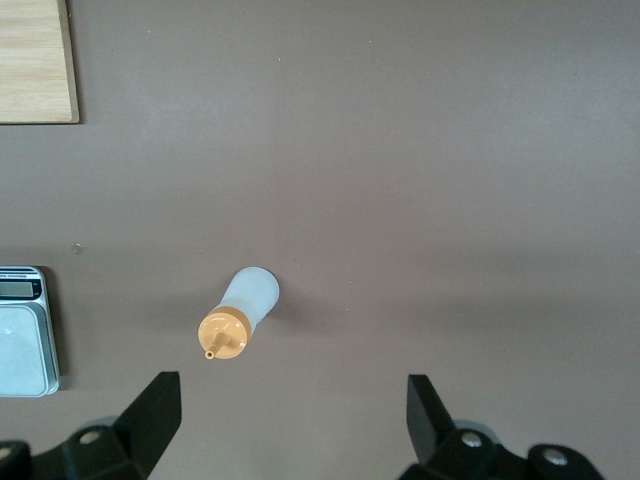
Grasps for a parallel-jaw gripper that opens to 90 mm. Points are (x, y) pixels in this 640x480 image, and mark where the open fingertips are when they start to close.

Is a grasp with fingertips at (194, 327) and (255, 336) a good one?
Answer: Yes

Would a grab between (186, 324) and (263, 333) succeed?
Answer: Yes

